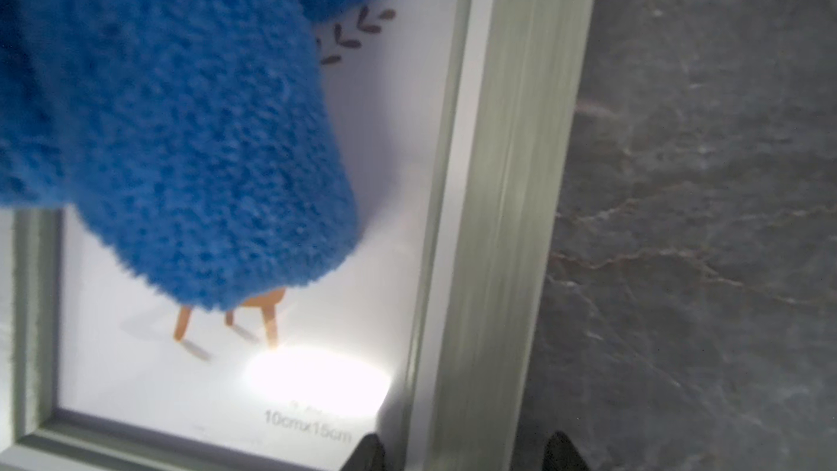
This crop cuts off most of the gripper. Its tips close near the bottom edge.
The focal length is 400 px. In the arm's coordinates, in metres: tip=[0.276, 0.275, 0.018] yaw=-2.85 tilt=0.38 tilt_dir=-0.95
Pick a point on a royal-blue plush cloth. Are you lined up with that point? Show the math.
Royal-blue plush cloth: at (105, 79)
Where the gripper would land: (478, 469)
Error right in the picture ~ -0.051 m
Error up in the picture ~ 0.076 m
Picture right, in the arm's axes = (cos(yaw), sin(yaw)) = (cos(-2.85), sin(-2.85)) = (-0.958, -0.287)
Picture up, in the arm's axes = (-sin(yaw), cos(yaw)) = (0.287, -0.958)
Move = error right * picture right + error up * picture up = -0.051 * (-0.958, -0.287) + 0.076 * (0.287, -0.958) = (0.071, -0.058) m
Goal = tip + move = (0.276, 0.275) + (0.071, -0.058) = (0.347, 0.217) m
Length of the move = sqrt(0.071**2 + (-0.058)**2) = 0.092 m
Lined up (within 0.02 m)? 0.092 >= 0.02, so no
